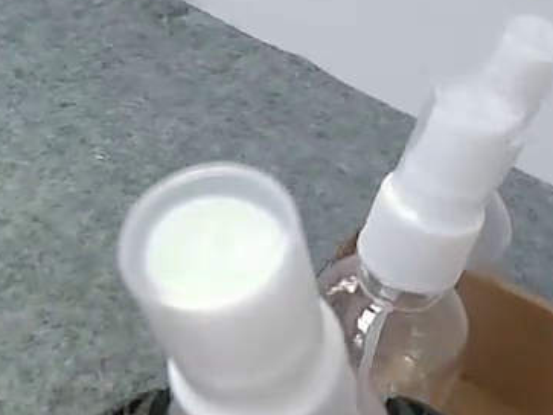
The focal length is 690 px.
(1) Estimate the camera's range to the point at (148,69).
A) 9 inches
B) 5 inches
C) 17 inches
D) 31 inches
Solution: C
(2) how far apart the point at (239,19) and the point at (131,55)
A) 3 inches
B) 2 inches
C) 1 inch
Solution: A
(3) Can you tell how far the point at (377,77) is from the camera?
A) 11 inches
B) 16 inches
Solution: B
(4) Depth reading at the point at (63,38)?
A) 34 inches
B) 9 inches
C) 4 inches
D) 17 inches
Solution: D
(5) Distance of the point at (239,19) from camera < 7 inches?
A) Yes
B) No
Solution: B
(6) What's the depth of the point at (364,41) in this frame?
A) 16 inches
B) 8 inches
Solution: A
(7) Estimate the camera's range to the point at (357,104).
A) 16 inches
B) 25 inches
Solution: A
